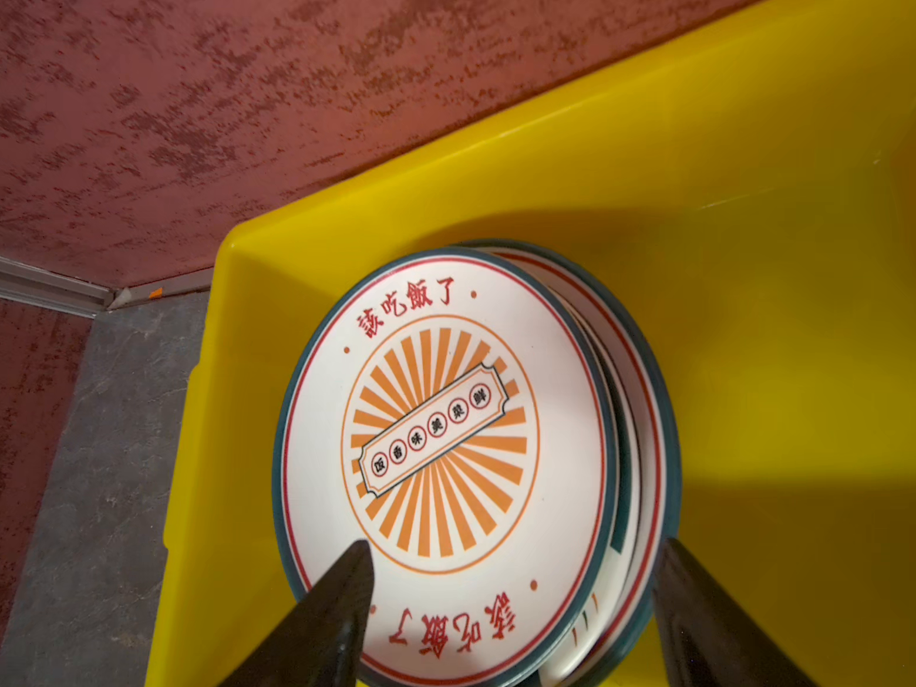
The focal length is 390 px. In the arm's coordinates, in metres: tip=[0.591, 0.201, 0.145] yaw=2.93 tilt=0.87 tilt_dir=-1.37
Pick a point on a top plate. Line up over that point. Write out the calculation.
Top plate: at (445, 451)
Where the gripper would land: (577, 538)
Error right in the image ≈ -0.063 m
Error up in the image ≈ 0.030 m
Image right, in the arm's axes = (cos(yaw), sin(yaw)) = (cos(2.93), sin(2.93)) = (-0.978, 0.210)
Image up, in the arm's axes = (-sin(yaw), cos(yaw)) = (-0.210, -0.978)
Move = error right × image right + error up × image up = -0.063 × (-0.978, 0.210) + 0.030 × (-0.210, -0.978) = (0.055, -0.043) m
Goal = tip + move = (0.591, 0.201) + (0.055, -0.043) = (0.646, 0.158) m
Length of the move = √(0.055² + (-0.043)²) = 0.070 m
Lined up already (within 0.02 m)? 0.070 ≥ 0.02, so no
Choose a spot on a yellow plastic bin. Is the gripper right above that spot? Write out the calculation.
Yellow plastic bin: at (810, 180)
Where the gripper would land: (577, 538)
Error right in the image ≈ 0.110 m
Error up in the image ≈ 0.151 m
Image right, in the arm's axes = (cos(yaw), sin(yaw)) = (cos(2.93), sin(2.93)) = (-0.978, 0.210)
Image up, in the arm's axes = (-sin(yaw), cos(yaw)) = (-0.210, -0.978)
Move = error right × image right + error up × image up = 0.110 × (-0.978, 0.210) + 0.151 × (-0.210, -0.978) = (-0.139, -0.125) m
Goal = tip + move = (0.591, 0.201) + (-0.139, -0.125) = (0.452, 0.076) m
Length of the move = √((-0.139)² + (-0.125)²) = 0.187 m
Lined up (within 0.02 m)? 0.187 ≥ 0.02, so no
